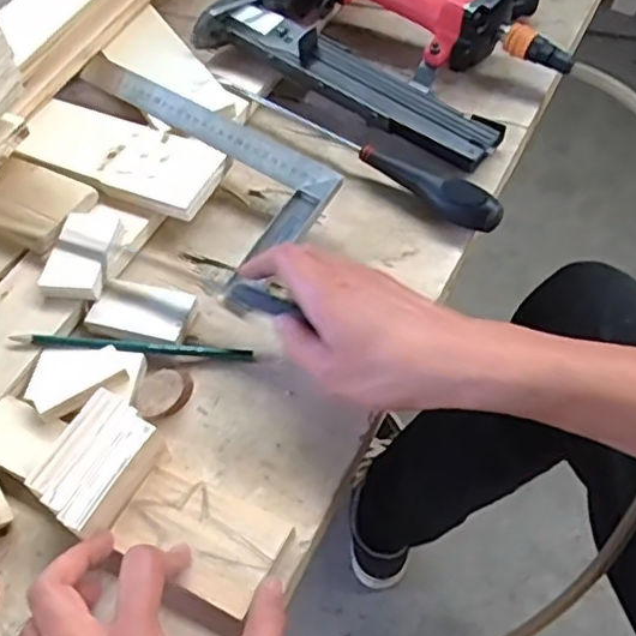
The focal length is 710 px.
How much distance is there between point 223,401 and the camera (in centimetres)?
47.8

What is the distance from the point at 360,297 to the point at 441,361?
6.2 centimetres

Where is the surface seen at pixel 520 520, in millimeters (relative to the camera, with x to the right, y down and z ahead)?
(308, 308, 1084)

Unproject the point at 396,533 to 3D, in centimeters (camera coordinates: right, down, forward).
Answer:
(10.6, 29.1, 96.2)

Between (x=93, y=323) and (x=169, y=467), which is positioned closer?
(x=169, y=467)

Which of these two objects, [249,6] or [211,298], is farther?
[249,6]

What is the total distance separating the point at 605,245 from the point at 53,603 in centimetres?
124.2

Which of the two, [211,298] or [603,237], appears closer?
[211,298]

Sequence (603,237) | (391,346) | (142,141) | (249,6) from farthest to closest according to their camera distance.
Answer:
1. (603,237)
2. (249,6)
3. (142,141)
4. (391,346)

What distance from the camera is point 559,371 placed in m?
0.362

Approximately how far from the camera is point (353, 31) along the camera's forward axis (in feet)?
2.416

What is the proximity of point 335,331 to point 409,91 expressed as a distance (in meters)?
0.294

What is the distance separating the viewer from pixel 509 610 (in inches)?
40.07

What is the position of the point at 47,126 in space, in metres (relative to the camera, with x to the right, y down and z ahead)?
(-0.243, -0.172, 0.632)

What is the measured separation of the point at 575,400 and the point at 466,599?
75.5cm

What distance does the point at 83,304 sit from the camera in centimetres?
51.3

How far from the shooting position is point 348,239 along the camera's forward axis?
554 millimetres

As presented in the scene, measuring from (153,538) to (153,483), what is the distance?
0.110 ft

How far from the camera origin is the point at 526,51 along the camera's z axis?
61.8 centimetres

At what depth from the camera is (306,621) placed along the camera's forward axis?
1.040 meters

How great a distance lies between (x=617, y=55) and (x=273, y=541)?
1650mm

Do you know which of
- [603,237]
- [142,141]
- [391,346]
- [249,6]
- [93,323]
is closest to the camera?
[391,346]

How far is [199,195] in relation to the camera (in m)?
0.561
